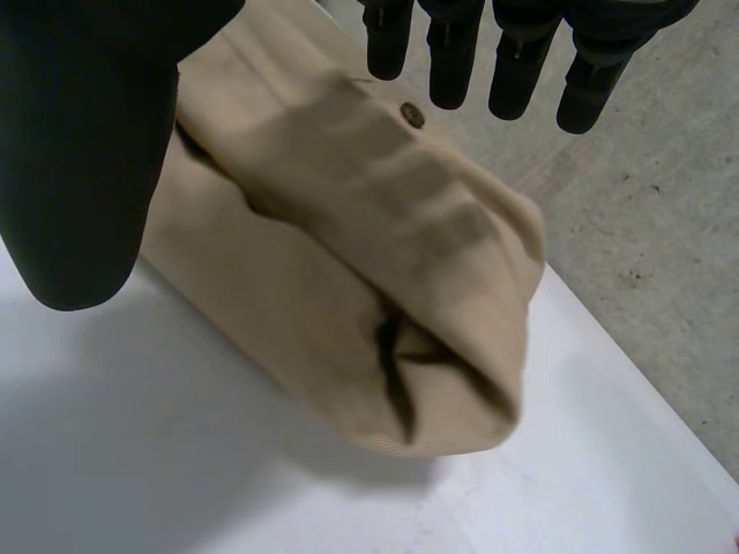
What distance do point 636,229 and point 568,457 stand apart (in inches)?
17.73

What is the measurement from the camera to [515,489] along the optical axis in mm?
205

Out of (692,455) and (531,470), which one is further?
(692,455)

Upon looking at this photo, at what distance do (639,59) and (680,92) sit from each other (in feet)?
0.234

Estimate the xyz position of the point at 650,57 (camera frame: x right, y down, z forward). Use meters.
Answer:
(0.376, -0.285, 0.594)

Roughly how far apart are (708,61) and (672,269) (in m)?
0.260

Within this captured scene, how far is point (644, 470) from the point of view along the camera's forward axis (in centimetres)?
33.7

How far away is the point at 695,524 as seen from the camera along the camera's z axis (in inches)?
13.10

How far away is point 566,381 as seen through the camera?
1.158 feet

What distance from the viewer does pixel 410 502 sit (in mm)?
157

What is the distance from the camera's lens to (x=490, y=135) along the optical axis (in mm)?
720

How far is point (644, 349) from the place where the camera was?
60.0cm

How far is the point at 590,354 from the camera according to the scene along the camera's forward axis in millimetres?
465

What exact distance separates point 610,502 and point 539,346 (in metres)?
0.128

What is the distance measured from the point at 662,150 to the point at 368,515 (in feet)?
2.084

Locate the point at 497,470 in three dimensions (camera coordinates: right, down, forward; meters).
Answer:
(0.060, 0.090, 0.206)

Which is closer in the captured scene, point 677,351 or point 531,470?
point 531,470

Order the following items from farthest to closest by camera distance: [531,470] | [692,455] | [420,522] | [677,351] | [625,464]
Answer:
[677,351] > [692,455] > [625,464] > [531,470] > [420,522]

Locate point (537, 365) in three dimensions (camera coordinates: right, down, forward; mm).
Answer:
(127, 68, 334)

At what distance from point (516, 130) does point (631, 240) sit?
23.2 cm

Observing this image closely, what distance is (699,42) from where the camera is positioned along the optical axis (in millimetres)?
564

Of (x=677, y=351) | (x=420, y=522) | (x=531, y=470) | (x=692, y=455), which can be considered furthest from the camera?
(x=677, y=351)

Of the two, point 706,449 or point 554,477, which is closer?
point 554,477
